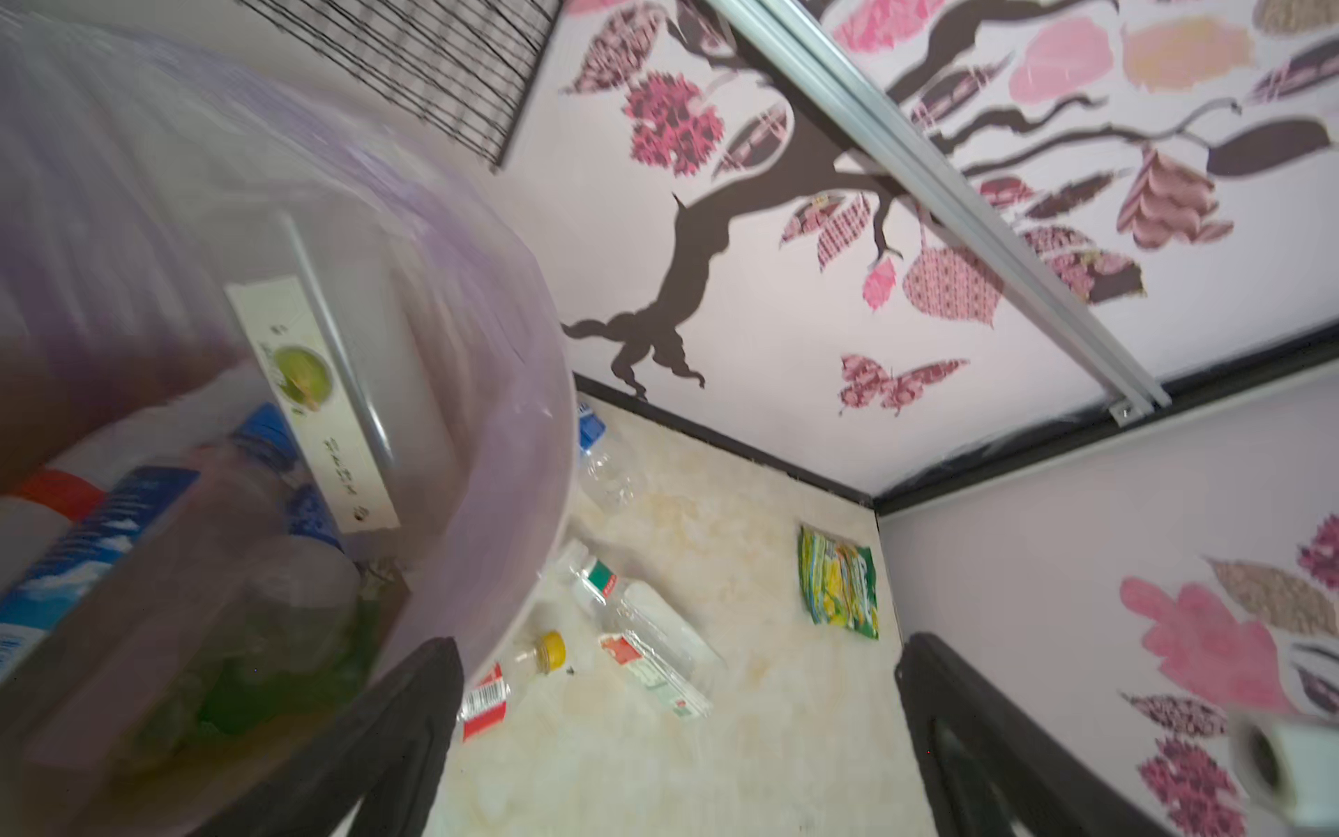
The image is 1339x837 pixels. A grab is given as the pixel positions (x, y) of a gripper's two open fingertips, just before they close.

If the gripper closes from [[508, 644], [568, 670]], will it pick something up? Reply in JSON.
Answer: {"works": true}

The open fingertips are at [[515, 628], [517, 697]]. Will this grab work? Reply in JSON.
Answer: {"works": false, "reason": "slips"}

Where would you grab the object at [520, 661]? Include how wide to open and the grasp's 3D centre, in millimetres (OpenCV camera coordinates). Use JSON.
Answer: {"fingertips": [[532, 624], [538, 690]], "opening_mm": 51, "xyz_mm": [-129, 219, 424]}

